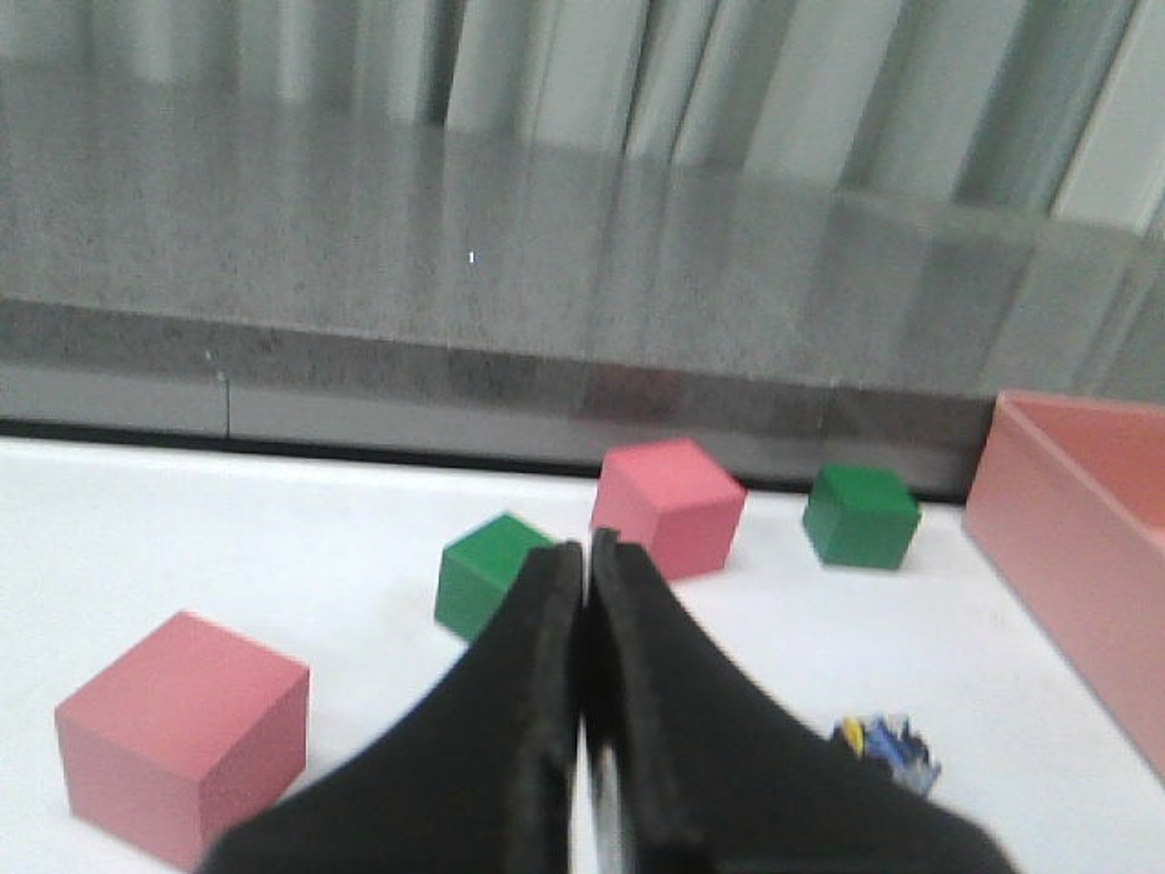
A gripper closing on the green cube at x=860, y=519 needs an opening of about 7cm.
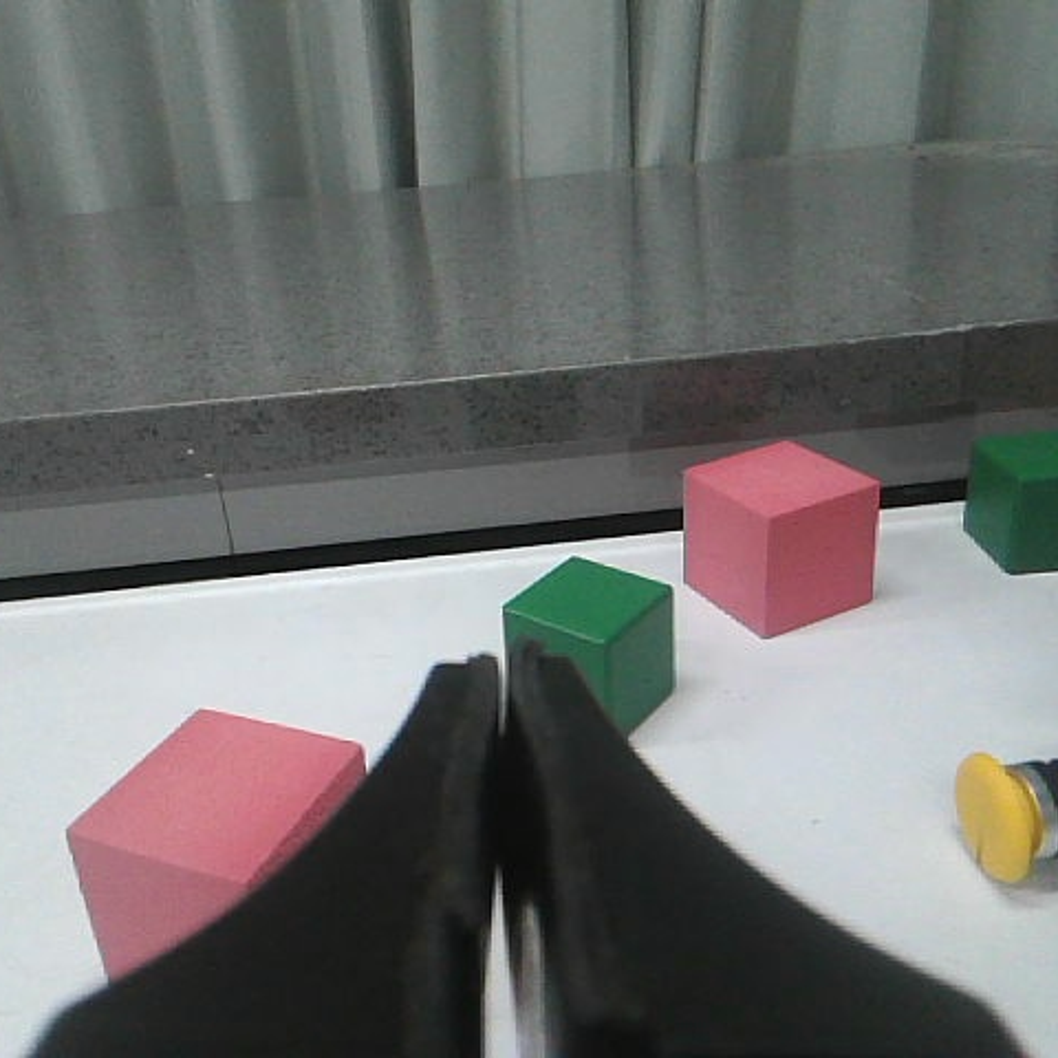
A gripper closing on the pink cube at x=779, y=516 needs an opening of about 8cm.
